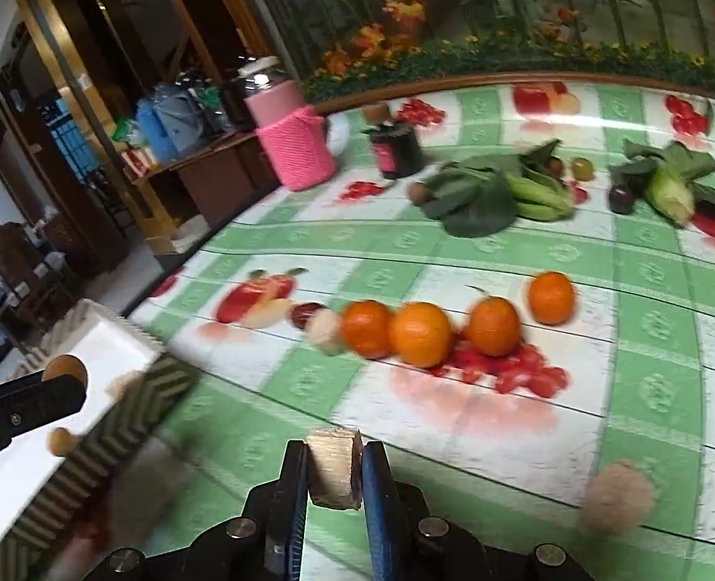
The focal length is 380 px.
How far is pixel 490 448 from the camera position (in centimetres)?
15.7

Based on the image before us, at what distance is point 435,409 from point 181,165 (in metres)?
1.700

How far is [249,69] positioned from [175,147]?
1372 mm

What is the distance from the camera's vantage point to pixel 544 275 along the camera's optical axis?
7.89 inches

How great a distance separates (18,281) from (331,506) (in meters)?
3.472

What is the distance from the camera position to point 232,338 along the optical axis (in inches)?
11.23

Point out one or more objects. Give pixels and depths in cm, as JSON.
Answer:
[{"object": "dark red fruit", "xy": [306, 313], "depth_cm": 25.3}, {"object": "beige cut block", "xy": [335, 469], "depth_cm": 10.8}]

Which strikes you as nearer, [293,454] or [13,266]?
[293,454]

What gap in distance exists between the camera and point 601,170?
13.34 inches

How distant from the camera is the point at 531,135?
1.405 feet

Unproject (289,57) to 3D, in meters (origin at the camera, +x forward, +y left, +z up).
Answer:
(1.293, 0.239, 0.928)

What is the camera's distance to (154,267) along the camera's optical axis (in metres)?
2.735

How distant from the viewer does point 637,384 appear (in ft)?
0.504

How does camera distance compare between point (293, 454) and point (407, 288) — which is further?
point (407, 288)

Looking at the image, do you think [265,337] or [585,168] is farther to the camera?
[585,168]

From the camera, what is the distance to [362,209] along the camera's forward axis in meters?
0.395

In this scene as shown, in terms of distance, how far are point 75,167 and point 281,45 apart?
12.058 ft

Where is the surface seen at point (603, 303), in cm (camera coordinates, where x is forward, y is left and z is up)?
(20.2, -15.2, -0.1)
